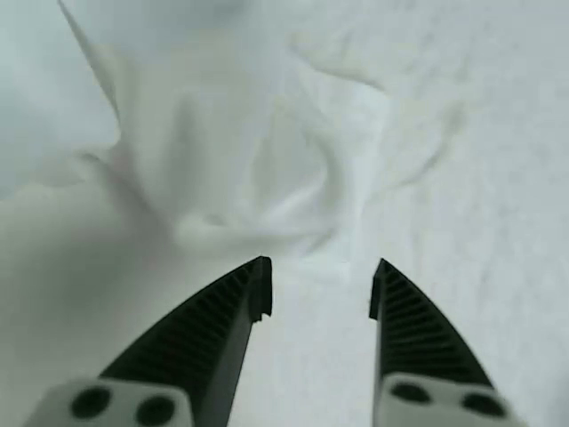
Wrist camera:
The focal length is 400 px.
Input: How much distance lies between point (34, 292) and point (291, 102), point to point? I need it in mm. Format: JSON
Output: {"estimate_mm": 133}
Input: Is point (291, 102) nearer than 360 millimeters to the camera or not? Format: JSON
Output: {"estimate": true}
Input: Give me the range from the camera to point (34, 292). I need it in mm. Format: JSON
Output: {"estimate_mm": 164}
